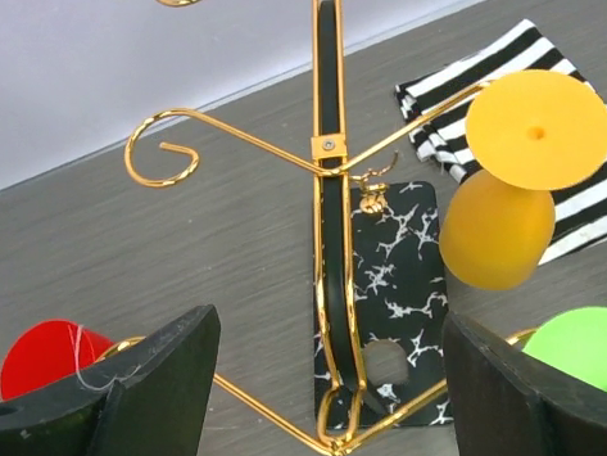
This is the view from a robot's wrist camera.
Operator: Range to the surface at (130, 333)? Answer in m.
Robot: roughly 0.587 meters
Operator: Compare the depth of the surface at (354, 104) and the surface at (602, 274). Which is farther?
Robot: the surface at (354, 104)
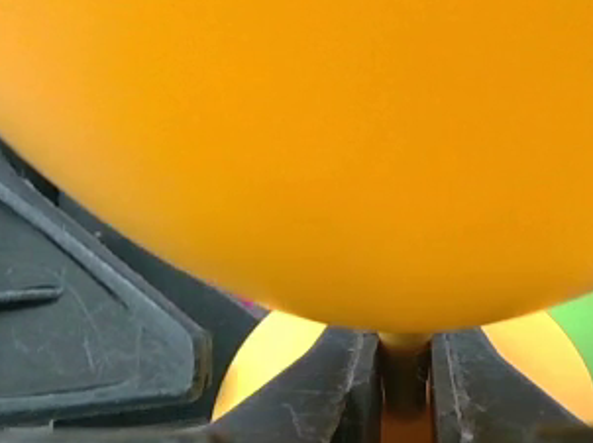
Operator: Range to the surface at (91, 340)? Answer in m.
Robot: roughly 0.153 meters
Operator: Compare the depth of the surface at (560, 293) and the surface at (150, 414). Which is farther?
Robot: the surface at (150, 414)
